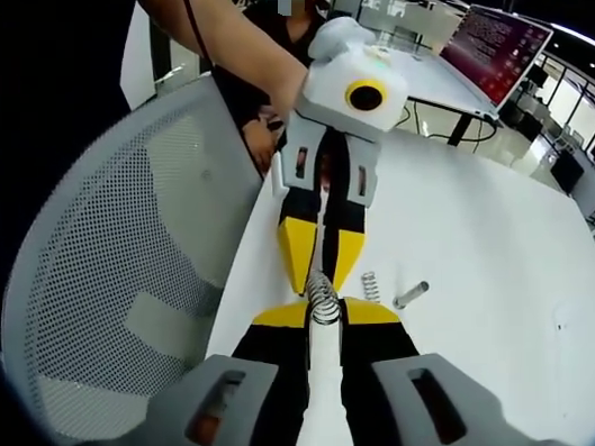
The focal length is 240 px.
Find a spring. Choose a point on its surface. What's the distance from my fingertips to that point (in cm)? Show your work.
Where the fingertips would meet: pixel (324, 308), depth ≈ 12.5 cm
Spring: pixel (332, 315), depth ≈ 11.5 cm
Ahead = object depth - fingertip depth = 11.5 - 12.5 = -1.0 cm
Right of the fingertips ≈ 0.4 cm
Down from the fingertips ≈ -0.1 cm
Distance = √(ahead² + right² + down²) = √((-1.0)² + 0.4² + (-0.1)²) = 1.1 cm
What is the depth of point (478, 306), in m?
0.257
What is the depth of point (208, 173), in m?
0.251
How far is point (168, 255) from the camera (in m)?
0.200
